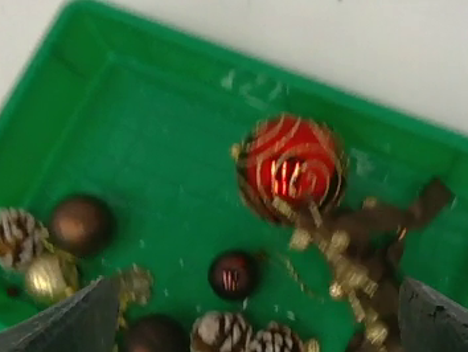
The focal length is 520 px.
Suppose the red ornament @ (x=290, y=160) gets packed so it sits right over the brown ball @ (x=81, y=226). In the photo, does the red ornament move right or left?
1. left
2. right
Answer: 1
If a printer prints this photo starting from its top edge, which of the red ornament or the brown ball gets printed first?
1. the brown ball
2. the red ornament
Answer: 2
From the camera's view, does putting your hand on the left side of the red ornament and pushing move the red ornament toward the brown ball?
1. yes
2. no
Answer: 2
